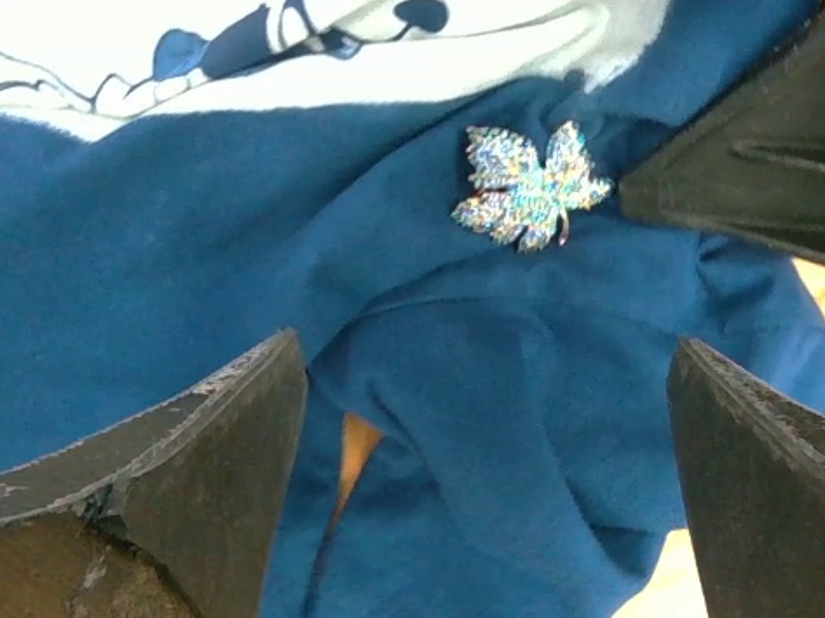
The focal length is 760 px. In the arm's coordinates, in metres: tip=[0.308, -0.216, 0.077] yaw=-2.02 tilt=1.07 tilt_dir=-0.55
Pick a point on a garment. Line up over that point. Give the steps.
Garment: pixel (157, 178)
Where the gripper would land: (455, 361)
Gap right in the image ~ -0.074 m
Gap up in the image ~ 0.042 m
Image right, in the arm's axes = (cos(yaw), sin(yaw)) = (cos(-2.02), sin(-2.02)) = (-0.434, -0.901)
Image up, in the arm's axes = (-sin(yaw), cos(yaw)) = (0.901, -0.434)
Move = gap right * image right + gap up * image up = -0.074 * (-0.434, -0.901) + 0.042 * (0.901, -0.434) = (0.070, 0.048) m
Target = tip + move = (0.308, -0.216) + (0.070, 0.048) = (0.378, -0.168) m
Distance to move = sqrt(0.070**2 + 0.048**2) = 0.085 m
Lined up already (within 0.02 m)? 0.085 >= 0.02, so no
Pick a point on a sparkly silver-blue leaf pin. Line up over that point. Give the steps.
Sparkly silver-blue leaf pin: pixel (527, 196)
Where the gripper would land: (455, 361)
Gap right in the image ~ 0.017 m
Gap up in the image ~ 0.043 m
Image right, in the arm's axes = (cos(yaw), sin(yaw)) = (cos(-2.02), sin(-2.02)) = (-0.434, -0.901)
Image up, in the arm's axes = (-sin(yaw), cos(yaw)) = (0.901, -0.434)
Move = gap right * image right + gap up * image up = 0.017 * (-0.434, -0.901) + 0.043 * (0.901, -0.434) = (0.031, -0.034) m
Target = tip + move = (0.308, -0.216) + (0.031, -0.034) = (0.339, -0.250) m
Distance to move = sqrt(0.031**2 + (-0.034)**2) = 0.046 m
Lined up already (within 0.02 m)? 0.046 >= 0.02, so no
